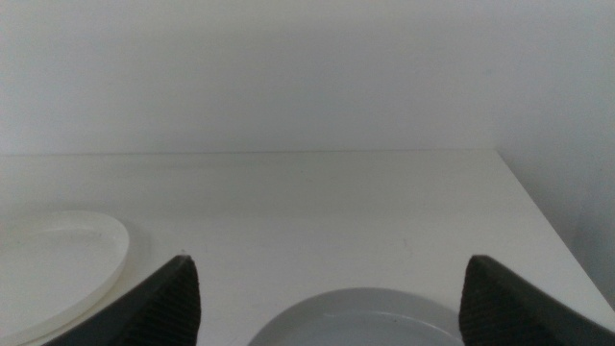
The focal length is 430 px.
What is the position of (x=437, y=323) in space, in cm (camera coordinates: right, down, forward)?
(10.6, 11.5, 33.7)

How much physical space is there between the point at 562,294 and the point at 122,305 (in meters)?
0.379

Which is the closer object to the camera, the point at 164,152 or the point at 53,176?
the point at 53,176

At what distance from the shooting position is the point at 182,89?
62.8cm

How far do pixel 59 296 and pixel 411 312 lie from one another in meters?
0.302

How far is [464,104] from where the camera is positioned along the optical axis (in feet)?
2.014

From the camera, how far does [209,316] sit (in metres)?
0.354

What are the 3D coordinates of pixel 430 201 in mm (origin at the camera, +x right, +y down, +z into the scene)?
(152, 31, 512)

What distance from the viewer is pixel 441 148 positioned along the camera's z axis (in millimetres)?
646

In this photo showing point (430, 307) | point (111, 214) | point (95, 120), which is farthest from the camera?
point (95, 120)

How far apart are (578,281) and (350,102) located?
357 mm

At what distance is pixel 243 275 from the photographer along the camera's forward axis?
402 mm

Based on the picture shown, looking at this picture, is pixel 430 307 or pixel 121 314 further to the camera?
pixel 430 307

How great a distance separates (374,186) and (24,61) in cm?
52.5

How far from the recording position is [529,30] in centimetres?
56.6

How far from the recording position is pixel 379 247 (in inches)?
17.05

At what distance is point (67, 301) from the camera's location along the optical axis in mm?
375
